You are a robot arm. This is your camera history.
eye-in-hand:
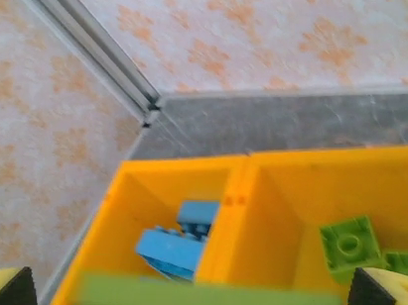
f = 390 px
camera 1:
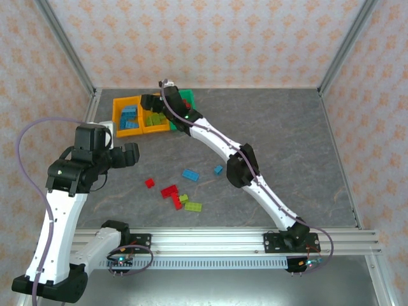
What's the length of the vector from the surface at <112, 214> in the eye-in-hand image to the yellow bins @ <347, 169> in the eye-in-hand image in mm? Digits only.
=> 174
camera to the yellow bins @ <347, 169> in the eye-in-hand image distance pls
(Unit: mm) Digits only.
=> 213
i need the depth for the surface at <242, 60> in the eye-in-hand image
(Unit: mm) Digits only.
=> 410
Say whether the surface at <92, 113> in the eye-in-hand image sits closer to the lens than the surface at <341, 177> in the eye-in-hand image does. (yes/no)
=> no
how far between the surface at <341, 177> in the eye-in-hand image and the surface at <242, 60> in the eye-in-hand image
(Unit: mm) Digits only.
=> 224
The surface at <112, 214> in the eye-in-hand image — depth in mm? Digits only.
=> 296
